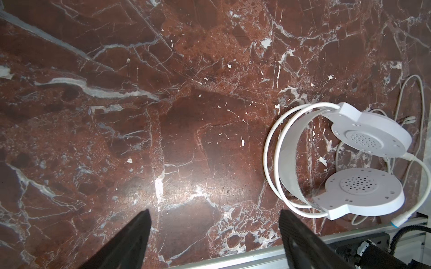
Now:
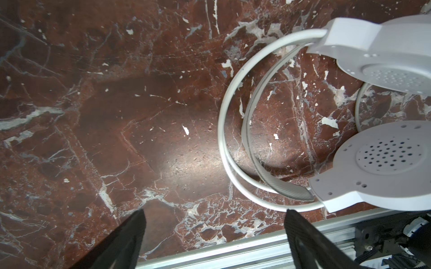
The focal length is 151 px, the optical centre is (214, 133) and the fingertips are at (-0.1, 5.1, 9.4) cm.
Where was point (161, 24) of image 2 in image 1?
[248, 69]
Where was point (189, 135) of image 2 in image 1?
[244, 146]
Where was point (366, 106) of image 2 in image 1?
[340, 156]
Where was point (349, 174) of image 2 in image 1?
[339, 195]
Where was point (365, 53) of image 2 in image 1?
[353, 123]
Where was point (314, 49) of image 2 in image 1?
[329, 114]
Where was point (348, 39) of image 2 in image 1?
[349, 114]
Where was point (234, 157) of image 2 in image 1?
[269, 172]
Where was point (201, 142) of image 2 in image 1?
[249, 154]
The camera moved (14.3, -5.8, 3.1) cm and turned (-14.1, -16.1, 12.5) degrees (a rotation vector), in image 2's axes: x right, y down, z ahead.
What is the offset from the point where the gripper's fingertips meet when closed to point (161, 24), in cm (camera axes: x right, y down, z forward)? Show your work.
In image 1: (248, 69)
Lens distortion: small
With the camera's turn undone = (248, 69) rotated by (14.1, 16.1, -12.5) degrees = (283, -5)
Shift in x = 283 - 161 = 122 px
Pixels from centre = 283 - 214 = 69 px
Depth = (focal length * move right - pixels from centre * move ahead) / shift = (151 * 14.3 - 69 * 3.1) / 122 = (2159.3 - 213.9) / 122 = 1945.4 / 122 = 15.9 cm
Right of the camera ≈ -5.7 cm
Down from the camera ≈ -10.8 cm
Offset = (right, down, depth) - fingertips = (-5.7, -10.8, 15.9) - (-0.1, 5.1, 9.4) = (-5.6, -15.9, 6.5) cm
If I closed now, would that point be between the fingertips? no
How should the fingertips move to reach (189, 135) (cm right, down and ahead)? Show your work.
In image 1: (244, 146)
Lens distortion: small
With the camera's turn undone = (244, 146) rotated by (14.1, 16.1, -12.5) degrees = (291, 95)
Shift in x = 291 - 189 = 102 px
Pixels from centre = 291 - 214 = 77 px
Depth = (focal length * move right - pixels from centre * move ahead) / shift = (151 * 14.3 - 77 * 3.1) / 102 = (2159.3 - 238.7) / 102 = 1920.6 / 102 = 18.8 cm
Right of the camera = (x - centre x) * depth / focal length = (189 - 214) * 18.8 / 151 = -3.1 cm
Down from the camera = (y - centre y) * depth / focal length = (135 - 133) * 18.8 / 151 = 0.2 cm
Offset = (right, down, depth) - fingertips = (-3.1, 0.2, 18.8) - (-0.1, 5.1, 9.4) = (-3.0, -4.9, 9.4) cm
If I closed now, would that point be between the fingertips? no
